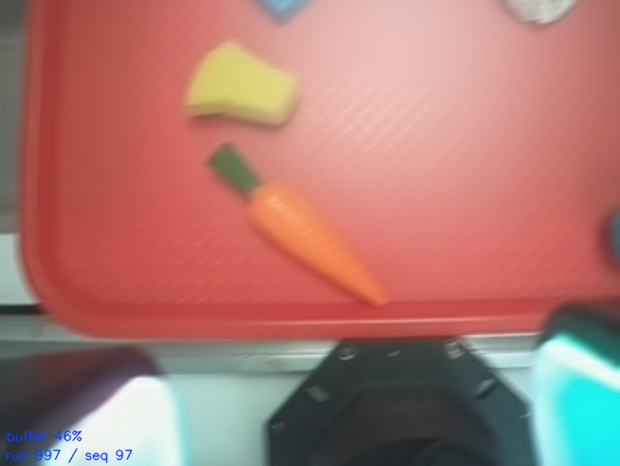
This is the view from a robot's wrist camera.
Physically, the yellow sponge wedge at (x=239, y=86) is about 6 cm in length.
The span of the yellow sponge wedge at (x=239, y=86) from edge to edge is 4 cm.
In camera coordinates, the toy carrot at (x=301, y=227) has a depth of 26 cm.
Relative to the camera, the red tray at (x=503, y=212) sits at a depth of 29 cm.
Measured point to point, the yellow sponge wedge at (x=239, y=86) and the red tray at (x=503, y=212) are 17 cm apart.
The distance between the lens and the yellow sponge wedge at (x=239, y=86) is 27 cm.
